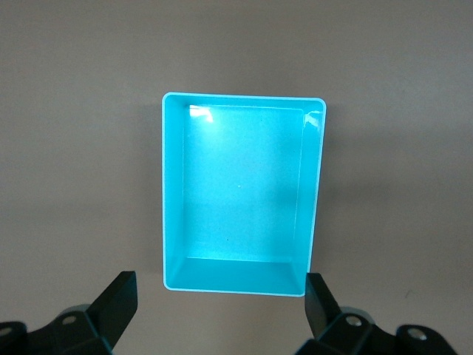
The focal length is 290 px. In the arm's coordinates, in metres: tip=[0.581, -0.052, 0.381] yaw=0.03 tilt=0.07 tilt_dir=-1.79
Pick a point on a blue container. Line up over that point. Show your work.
Blue container: at (242, 155)
Spot straight below the gripper: (237, 181)
Offset right in the image ≈ 0.010 m
Offset up in the image ≈ 0.050 m
Image right, in the arm's axes = (cos(yaw), sin(yaw)) = (cos(0.03), sin(0.03)) = (1.000, 0.030)
Image up, in the arm's axes = (-sin(yaw), cos(yaw)) = (-0.030, 1.000)
Move = offset right × image right + offset up × image up = 0.010 × (1.000, 0.030) + 0.050 × (-0.030, 1.000) = (0.009, 0.050) m
Goal = tip + move = (0.581, -0.052) + (0.009, 0.050) = (0.590, -0.002) m
Length of the move = √(0.009² + 0.050²) = 0.051 m
Lined up before the move (within 0.02 m)? 0.051 ≥ 0.02, so no
